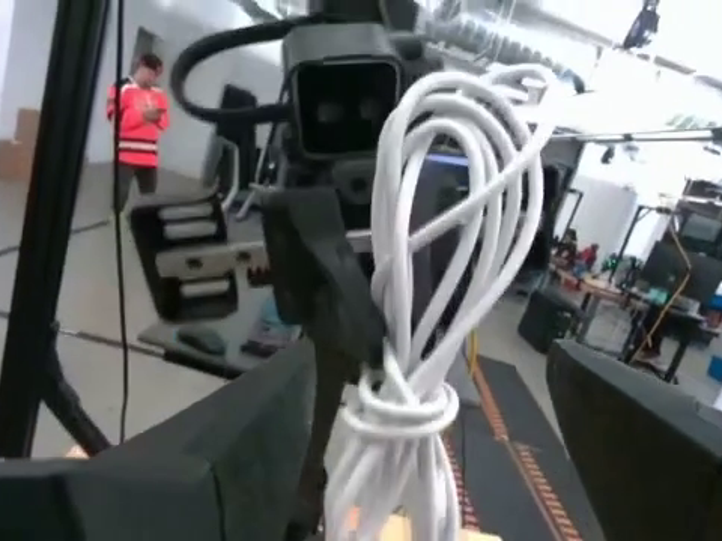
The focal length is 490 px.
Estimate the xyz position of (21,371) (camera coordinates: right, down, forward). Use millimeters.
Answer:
(-392, 118, 584)

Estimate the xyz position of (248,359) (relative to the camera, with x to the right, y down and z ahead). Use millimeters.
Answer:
(-251, 202, 1116)

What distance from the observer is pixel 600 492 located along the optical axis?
82 millimetres

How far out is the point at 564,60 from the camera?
14.460 ft

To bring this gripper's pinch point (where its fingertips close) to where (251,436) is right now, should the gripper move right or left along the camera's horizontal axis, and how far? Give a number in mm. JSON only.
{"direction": "left", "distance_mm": 33}

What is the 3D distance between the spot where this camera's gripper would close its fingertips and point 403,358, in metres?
0.04

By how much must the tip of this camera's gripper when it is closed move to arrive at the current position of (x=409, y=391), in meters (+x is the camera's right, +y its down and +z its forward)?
(-0.003, 0.016, 0.034)

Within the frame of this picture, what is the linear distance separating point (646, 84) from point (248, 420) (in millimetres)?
5155

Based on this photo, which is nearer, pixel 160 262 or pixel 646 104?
pixel 160 262

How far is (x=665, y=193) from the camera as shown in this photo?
491.9cm

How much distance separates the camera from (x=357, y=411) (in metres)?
0.14

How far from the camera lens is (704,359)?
4845 mm

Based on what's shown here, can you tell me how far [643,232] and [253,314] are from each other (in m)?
4.85

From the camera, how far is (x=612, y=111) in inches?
173.60

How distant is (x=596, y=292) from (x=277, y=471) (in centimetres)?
518.7

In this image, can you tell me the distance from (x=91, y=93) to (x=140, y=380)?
88.34 inches

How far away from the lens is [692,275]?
414.5cm

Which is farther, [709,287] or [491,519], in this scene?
[709,287]

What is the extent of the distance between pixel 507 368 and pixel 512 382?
0.927ft

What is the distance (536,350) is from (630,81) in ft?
8.88

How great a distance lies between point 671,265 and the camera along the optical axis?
14.214 feet

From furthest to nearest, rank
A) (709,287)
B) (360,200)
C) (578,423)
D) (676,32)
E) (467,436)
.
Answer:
1. (709,287)
2. (676,32)
3. (467,436)
4. (360,200)
5. (578,423)

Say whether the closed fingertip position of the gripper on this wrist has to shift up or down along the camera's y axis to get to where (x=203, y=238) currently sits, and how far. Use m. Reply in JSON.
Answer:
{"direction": "up", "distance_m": 0.033}

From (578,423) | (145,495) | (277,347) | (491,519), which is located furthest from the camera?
(491,519)

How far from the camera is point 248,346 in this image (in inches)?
45.99

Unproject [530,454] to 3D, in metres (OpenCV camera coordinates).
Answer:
(1.051, 1.144, 2.945)

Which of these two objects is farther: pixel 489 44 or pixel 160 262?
pixel 489 44
